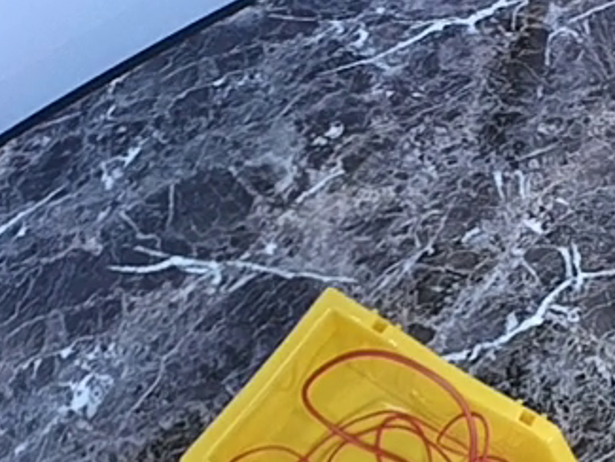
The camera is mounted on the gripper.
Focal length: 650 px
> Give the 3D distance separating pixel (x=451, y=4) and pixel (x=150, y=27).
10.9 inches.
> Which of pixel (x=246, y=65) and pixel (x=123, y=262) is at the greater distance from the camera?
Pixel (x=246, y=65).
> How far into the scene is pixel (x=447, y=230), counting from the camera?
17.3 inches.
